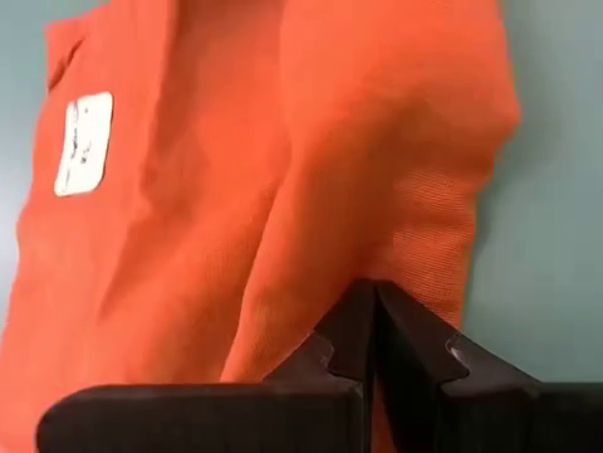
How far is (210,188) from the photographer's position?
0.457 feet

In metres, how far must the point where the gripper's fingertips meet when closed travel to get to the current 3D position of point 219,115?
0.084

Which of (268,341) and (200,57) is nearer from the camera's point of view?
(268,341)

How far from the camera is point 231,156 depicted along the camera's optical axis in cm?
13.8

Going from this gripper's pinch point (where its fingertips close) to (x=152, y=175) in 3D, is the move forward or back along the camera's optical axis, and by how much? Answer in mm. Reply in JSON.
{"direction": "forward", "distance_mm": 38}

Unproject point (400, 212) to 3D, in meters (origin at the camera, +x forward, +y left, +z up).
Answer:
(0.106, -0.026, 0.004)

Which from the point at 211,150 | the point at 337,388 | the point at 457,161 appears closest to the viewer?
the point at 337,388

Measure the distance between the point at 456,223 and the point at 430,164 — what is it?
0.65 inches

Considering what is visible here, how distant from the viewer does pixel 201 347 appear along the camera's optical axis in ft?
0.414

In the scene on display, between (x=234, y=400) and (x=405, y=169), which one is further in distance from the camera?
(x=405, y=169)

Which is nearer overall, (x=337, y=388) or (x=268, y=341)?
(x=337, y=388)

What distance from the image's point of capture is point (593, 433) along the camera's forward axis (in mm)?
34

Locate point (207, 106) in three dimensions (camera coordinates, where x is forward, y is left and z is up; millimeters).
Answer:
(147, 33, 42)

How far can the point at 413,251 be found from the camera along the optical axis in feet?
0.341

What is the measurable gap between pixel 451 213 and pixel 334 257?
0.032 metres

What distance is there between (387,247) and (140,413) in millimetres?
81

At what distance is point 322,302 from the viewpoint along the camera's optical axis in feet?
0.357

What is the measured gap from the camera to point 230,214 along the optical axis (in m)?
0.131

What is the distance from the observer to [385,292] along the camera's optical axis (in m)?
0.095

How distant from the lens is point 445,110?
98 millimetres

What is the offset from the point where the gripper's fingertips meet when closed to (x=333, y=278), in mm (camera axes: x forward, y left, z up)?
(1, 11, 6)

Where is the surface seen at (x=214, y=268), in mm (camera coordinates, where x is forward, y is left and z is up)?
(127, 26, -13)

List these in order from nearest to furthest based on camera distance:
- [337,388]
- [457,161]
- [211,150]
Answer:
[337,388] → [457,161] → [211,150]

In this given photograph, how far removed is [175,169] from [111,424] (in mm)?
117
